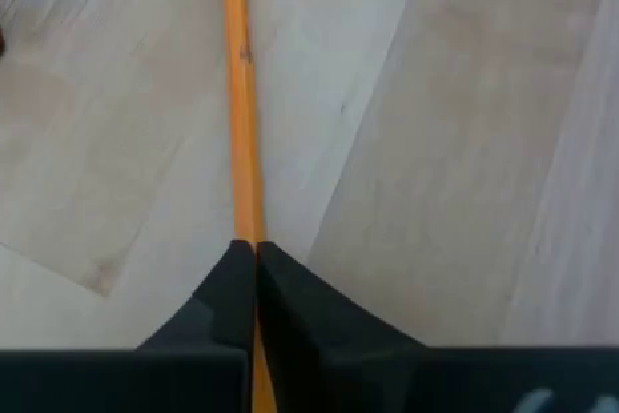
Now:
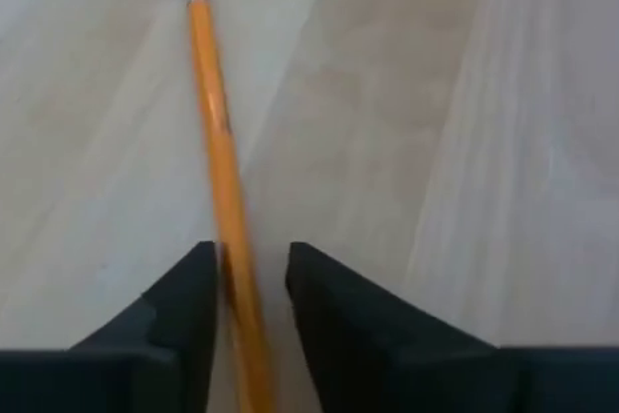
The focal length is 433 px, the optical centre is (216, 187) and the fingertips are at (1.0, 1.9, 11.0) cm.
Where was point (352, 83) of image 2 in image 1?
[478, 18]
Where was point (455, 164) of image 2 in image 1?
[595, 98]
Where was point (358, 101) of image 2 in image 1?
[484, 37]
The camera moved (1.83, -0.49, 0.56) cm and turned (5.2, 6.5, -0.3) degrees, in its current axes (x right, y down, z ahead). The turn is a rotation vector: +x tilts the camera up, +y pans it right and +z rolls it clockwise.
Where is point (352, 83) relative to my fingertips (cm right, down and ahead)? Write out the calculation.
In image 1: (478, 18)
Lens distortion: small
Without the rotation = (478, 18) rotated by (-5.2, -6.5, 0.3) degrees = (409, 71)
Disparity in x = 409 - 352 = 57 px
Pixels from centre = 409 - 216 = 193 px
Depth = (focal length × move right - pixels from centre × move ahead) / disparity = (433 × 1.83 - 193 × 0.56) / 57 = (792.39 - 108.08) / 57 = 684.31 / 57 = 12.0 cm
Right of the camera = (x - centre x) × depth / focal length = (352 - 216) × 12.0 / 433 = 3.8 cm
Down from the camera = (y - centre y) × depth / focal length = (83 - 187) × 12.0 / 433 = -2.9 cm
From the fingertips = (right, down, depth) - fingertips = (3.8, -2.9, 12.0) - (1.0, 1.9, 11.0) = (2.8, -4.8, 1.0) cm
Between the fingers? no
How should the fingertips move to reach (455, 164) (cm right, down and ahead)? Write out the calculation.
In image 1: (595, 98)
Lens distortion: small
Without the rotation = (595, 98) rotated by (-5.2, -6.5, 0.3) degrees = (512, 146)
Disparity in x = 512 - 455 = 57 px
Pixels from centre = 512 - 216 = 296 px
Depth = (focal length × move right - pixels from centre × move ahead) / disparity = (433 × 1.83 - 296 × 0.56) / 57 = (792.39 - 165.76) / 57 = 626.63 / 57 = 11.0 cm
Right of the camera = (x - centre x) × depth / focal length = (455 - 216) × 11.0 / 433 = 6.1 cm
Down from the camera = (y - centre y) × depth / focal length = (164 - 187) × 11.0 / 433 = -0.6 cm
From the fingertips = (right, down, depth) - fingertips = (6.1, -0.6, 11.0) - (1.0, 1.9, 11.0) = (5.1, -2.5, 0.0) cm
Between the fingers? no
